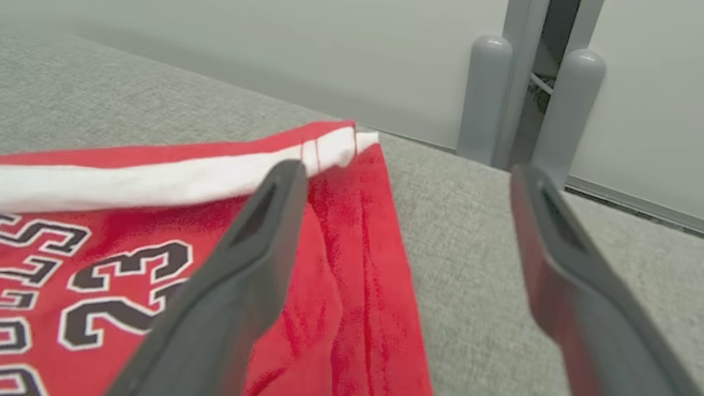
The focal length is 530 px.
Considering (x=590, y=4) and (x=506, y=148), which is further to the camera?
(x=506, y=148)

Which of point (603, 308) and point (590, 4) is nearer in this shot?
point (603, 308)

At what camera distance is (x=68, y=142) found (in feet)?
0.713

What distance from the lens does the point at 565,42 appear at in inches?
18.68

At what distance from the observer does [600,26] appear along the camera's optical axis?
0.450 meters

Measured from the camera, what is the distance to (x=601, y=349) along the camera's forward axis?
6.6cm

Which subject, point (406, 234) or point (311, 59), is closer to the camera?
point (406, 234)

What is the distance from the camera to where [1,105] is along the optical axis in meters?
0.240

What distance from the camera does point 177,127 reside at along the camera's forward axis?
22.4 cm

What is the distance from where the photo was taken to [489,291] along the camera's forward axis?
0.498 ft

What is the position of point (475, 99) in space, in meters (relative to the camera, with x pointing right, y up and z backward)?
(0.130, 0.105, -0.537)

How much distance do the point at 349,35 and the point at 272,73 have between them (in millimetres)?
133

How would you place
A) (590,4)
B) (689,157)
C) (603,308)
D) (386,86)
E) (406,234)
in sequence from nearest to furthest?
(603,308), (406,234), (590,4), (689,157), (386,86)

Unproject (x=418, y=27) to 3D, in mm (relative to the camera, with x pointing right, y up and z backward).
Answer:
(68, 176, -527)

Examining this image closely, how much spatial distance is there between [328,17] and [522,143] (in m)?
0.249

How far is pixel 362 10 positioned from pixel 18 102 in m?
0.373

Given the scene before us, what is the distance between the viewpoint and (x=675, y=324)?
14.0 cm

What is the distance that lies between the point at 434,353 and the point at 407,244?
4.2 cm

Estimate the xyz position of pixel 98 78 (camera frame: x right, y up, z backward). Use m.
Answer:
(-0.117, 0.056, -0.255)

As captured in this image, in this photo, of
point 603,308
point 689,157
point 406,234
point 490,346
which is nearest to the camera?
point 603,308

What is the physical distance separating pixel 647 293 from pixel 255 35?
1.887 feet

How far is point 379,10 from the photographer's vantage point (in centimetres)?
53.4
